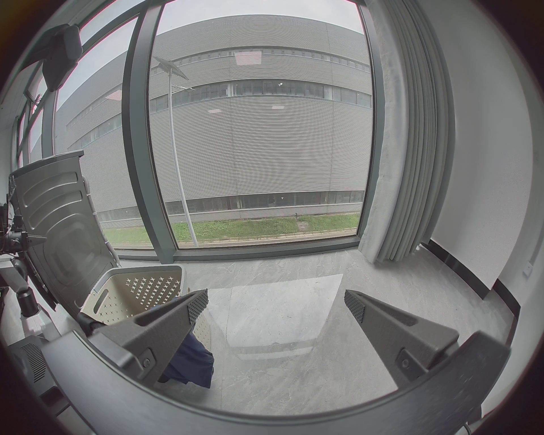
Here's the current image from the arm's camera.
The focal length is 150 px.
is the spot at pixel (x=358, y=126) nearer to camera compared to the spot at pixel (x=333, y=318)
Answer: No
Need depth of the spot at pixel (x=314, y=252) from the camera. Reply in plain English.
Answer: I'd say 1.019 m.
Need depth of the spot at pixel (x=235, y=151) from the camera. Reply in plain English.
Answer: Close to 0.774 m.
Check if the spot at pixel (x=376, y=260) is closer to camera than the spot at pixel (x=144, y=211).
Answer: No
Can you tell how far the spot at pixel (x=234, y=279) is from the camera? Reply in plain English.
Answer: Roughly 0.809 m.
